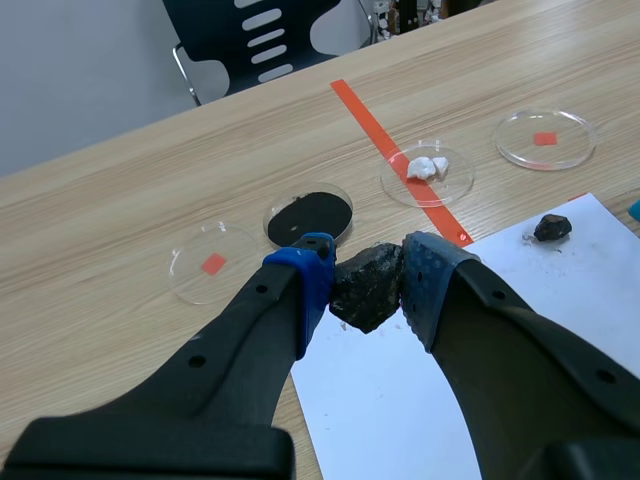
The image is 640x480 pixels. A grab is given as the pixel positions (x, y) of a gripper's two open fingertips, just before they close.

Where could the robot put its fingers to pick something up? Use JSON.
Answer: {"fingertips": [[534, 215], [567, 249]]}

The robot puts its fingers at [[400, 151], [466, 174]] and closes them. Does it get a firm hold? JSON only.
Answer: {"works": false, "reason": "slips"}

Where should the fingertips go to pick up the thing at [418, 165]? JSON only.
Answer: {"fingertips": [[422, 196], [430, 149]]}

